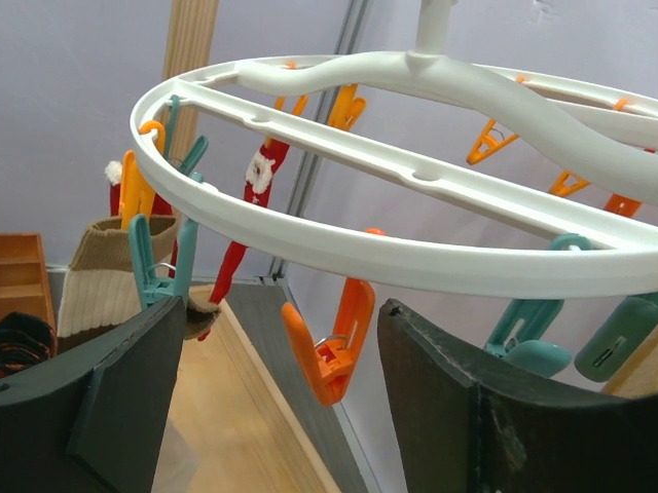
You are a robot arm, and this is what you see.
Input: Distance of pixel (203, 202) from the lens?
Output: I'd say 6 inches.
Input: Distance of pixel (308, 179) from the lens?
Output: I'd say 34 inches.
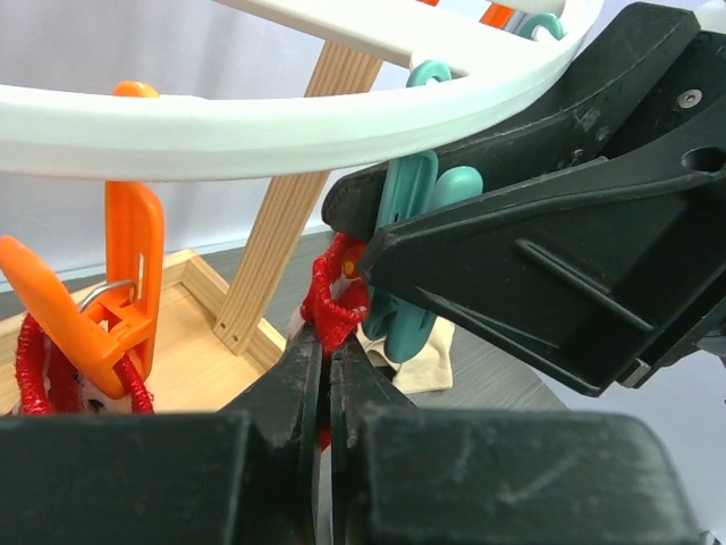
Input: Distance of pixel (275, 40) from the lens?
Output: I'd say 21 inches.
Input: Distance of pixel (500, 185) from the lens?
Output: I'd say 6 inches.
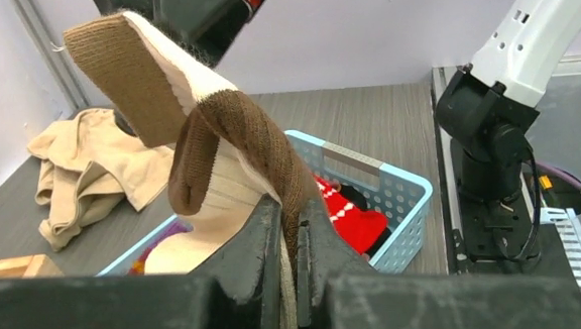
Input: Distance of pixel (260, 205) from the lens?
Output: I'd say 5 inches.
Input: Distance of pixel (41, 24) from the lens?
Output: I'd say 33 inches.
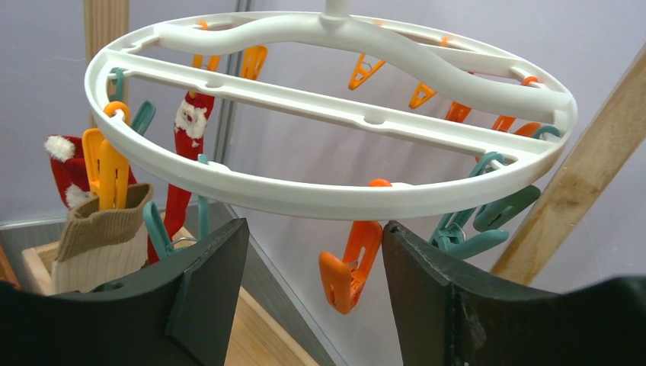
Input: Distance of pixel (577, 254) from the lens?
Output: I'd say 12 inches.
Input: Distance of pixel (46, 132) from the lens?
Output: I'd say 24 inches.
